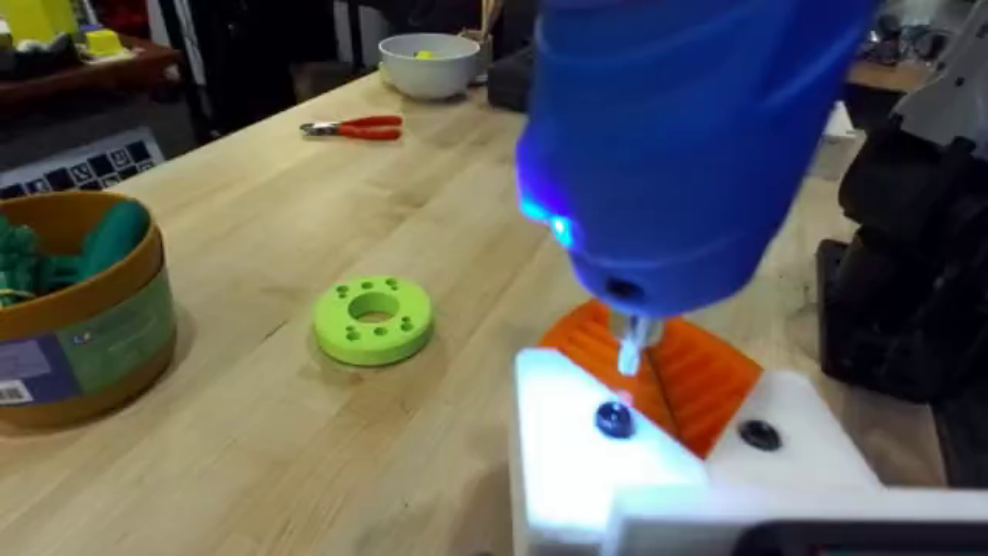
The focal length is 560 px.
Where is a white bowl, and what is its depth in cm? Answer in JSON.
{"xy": [434, 77], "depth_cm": 81.7}
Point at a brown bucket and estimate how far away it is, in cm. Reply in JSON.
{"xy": [87, 339], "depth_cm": 31.9}
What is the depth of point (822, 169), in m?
0.689
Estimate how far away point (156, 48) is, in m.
1.433
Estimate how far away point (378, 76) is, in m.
0.962
